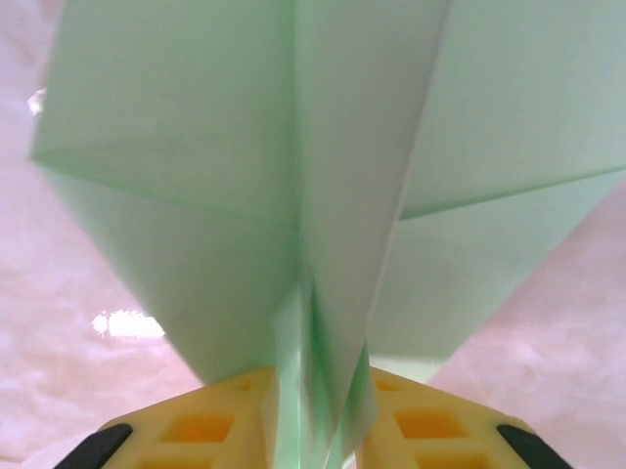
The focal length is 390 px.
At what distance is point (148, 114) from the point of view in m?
0.08

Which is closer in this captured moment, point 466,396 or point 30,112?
point 30,112

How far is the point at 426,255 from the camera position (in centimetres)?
9.3

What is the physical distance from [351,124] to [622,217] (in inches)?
2.89

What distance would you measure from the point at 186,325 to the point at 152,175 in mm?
40

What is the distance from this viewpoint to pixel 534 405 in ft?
0.39

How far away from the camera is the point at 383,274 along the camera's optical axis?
0.09 metres

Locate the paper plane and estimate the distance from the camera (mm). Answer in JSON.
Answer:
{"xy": [352, 176], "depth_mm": 84}

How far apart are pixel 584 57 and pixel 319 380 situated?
92 mm

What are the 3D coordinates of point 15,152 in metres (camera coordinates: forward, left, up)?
(0.084, 0.066, 0.019)

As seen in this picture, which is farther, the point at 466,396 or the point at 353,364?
the point at 466,396

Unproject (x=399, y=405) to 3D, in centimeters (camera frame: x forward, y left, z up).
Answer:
(7.0, -1.6, -3.0)

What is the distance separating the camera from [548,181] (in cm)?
8.8

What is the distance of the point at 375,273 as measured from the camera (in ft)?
0.29

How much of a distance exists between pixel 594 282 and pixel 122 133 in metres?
0.12

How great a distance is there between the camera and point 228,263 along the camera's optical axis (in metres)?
0.09

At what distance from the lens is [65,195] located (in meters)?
0.09
